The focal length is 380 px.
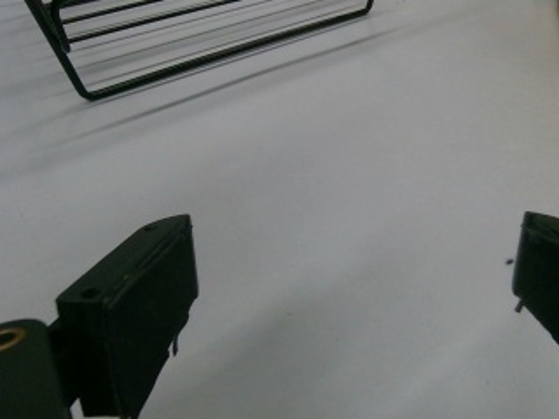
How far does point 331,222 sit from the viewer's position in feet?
0.525

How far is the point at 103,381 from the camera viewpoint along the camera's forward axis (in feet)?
0.217

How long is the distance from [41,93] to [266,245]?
153 millimetres

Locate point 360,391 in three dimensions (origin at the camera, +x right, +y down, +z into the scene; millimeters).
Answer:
(26, 59, 121)

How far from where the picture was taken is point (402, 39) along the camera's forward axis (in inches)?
9.74

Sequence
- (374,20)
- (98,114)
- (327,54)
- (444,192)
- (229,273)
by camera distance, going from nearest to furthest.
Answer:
(229,273) < (444,192) < (98,114) < (327,54) < (374,20)

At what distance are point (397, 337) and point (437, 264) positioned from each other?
0.036m

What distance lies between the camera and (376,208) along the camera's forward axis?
0.540ft

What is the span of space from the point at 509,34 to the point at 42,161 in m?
0.300

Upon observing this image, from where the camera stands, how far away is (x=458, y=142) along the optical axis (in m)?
0.189

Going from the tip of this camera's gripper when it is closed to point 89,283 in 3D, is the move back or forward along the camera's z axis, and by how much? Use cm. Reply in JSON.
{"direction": "back", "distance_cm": 4.2}

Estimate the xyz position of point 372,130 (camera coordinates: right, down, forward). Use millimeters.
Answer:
(49, -42, 194)

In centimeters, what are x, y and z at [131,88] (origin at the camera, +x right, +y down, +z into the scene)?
(-8.0, -6.6, 21.3)

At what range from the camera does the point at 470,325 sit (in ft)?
0.434

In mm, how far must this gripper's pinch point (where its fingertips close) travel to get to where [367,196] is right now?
62

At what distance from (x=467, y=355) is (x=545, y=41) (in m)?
0.244

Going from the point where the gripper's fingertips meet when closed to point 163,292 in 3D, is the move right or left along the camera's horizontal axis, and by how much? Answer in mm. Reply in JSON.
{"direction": "left", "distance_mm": 44}

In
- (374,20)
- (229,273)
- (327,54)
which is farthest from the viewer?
(374,20)

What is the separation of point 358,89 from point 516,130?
8.9 cm

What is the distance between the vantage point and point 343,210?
0.537 ft

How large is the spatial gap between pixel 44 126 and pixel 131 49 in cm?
7.4

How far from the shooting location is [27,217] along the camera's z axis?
163 millimetres

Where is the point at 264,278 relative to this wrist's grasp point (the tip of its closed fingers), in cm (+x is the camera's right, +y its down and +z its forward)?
(-2.6, 2.0, 3.4)

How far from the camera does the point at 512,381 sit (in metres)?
0.121

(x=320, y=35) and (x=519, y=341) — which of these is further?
(x=320, y=35)

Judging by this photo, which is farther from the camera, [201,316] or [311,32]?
[311,32]

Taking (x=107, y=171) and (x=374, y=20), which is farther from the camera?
(x=374, y=20)
